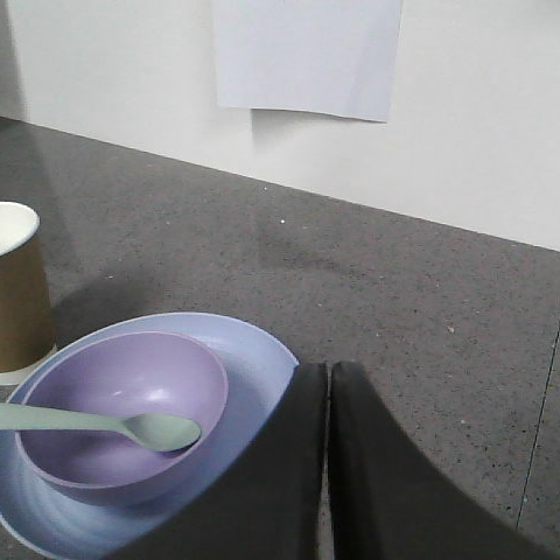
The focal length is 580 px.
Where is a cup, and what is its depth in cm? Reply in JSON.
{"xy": [6, 321], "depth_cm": 42.9}
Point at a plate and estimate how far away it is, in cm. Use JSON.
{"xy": [60, 527], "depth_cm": 35.4}
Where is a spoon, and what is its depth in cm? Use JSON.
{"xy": [159, 432], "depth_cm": 40.2}
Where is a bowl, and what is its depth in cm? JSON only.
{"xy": [130, 373], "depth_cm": 43.4}
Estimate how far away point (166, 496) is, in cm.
37.4
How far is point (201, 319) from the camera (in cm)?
49.5
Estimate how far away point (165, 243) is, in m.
0.646
